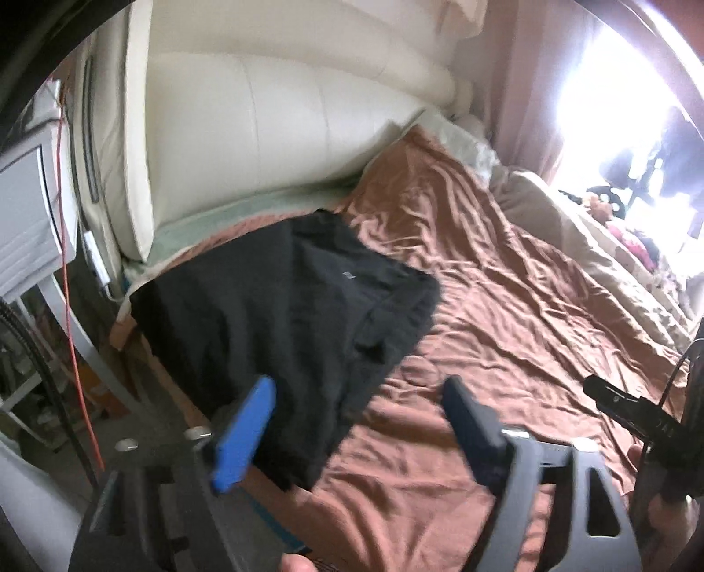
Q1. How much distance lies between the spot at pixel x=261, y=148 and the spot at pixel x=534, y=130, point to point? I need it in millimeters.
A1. 1506 millimeters

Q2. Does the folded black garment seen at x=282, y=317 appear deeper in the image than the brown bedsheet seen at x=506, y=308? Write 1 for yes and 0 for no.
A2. 0

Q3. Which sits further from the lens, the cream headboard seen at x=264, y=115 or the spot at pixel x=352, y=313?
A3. the cream headboard seen at x=264, y=115

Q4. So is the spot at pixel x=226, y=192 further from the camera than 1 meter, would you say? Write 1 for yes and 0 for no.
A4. 0

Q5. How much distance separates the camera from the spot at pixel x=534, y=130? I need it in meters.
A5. 1.047 meters

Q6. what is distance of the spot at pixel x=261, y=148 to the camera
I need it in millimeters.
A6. 525 millimeters

